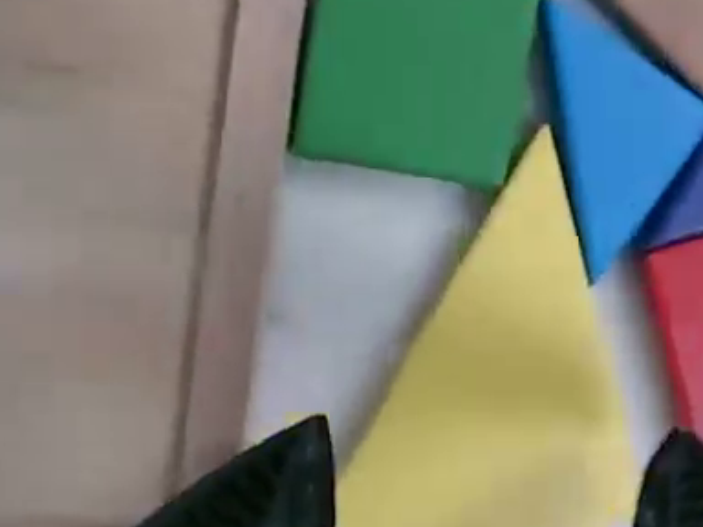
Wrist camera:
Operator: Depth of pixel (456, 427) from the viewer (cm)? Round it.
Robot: 15 cm
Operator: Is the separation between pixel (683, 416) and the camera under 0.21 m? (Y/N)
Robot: Y
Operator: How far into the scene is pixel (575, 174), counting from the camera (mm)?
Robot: 145 mm
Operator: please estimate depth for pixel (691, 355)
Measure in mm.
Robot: 143 mm
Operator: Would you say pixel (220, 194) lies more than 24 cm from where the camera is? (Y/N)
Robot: N
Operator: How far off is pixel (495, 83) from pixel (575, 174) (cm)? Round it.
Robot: 2 cm
